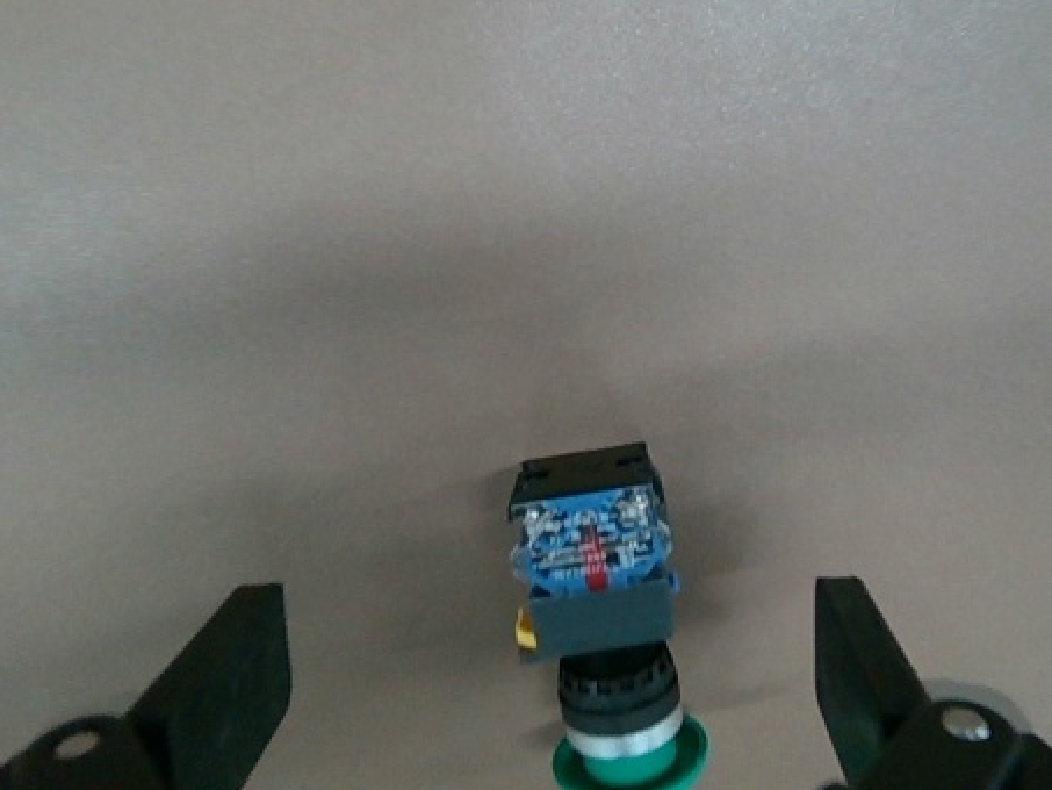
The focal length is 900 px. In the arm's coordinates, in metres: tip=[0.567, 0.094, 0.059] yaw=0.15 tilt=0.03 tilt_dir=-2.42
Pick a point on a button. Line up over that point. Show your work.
Button: pixel (600, 628)
Going straight down, the gripper lands at: (565, 514)
Offset right in the image: about 0.007 m
Offset up in the image: about -0.024 m
Image right, in the arm's axes = (cos(yaw), sin(yaw)) = (cos(0.15), sin(0.15)) = (0.989, 0.149)
Image up, in the arm's axes = (-sin(yaw), cos(yaw)) = (-0.149, 0.989)
Move = offset right * image right + offset up * image up = 0.007 * (0.989, 0.149) + (-0.024) * (-0.149, 0.989) = (0.010, -0.023) m
New position = tip + move = (0.567, 0.094) + (0.010, -0.023) = (0.577, 0.071) m
Distance to move = sqrt(0.010^2 + (-0.023)^2) = 0.025 m
Lined up already (within 0.02 m)? 0.025 >= 0.02, so no
